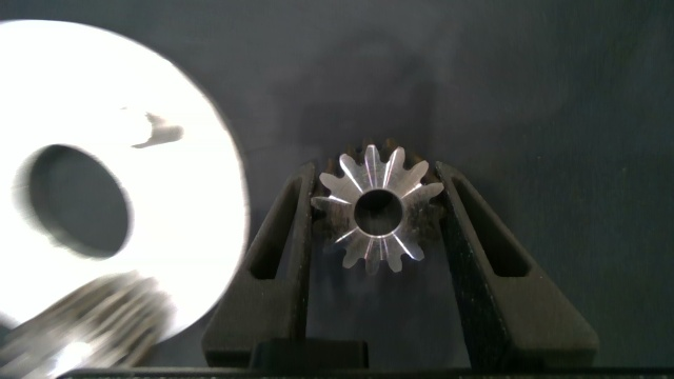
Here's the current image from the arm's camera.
**Question:** Tell me how far it is between the spot at (264,127) and the spot at (425,146). (in centimetres) Format: JSON
**Answer:** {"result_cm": 6.3}

**Question:** For this image, determine the depth of the spot at (483,193). (in centimetres) Format: JSON
**Answer:** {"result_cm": 13.5}

**Question:** How far is the spot at (108,150) from me, looking through this camera, in centimetres? Format: JSON
**Answer:** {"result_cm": 13.2}

**Question:** Tell me the distance between the camera and the spot at (385,310). (in centimetres) Format: JSON
**Answer:** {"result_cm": 15.1}

**Question:** What depth would a depth sensor at the camera report for the spot at (499,179), in centimetres? Format: JSON
**Answer:** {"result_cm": 13.3}

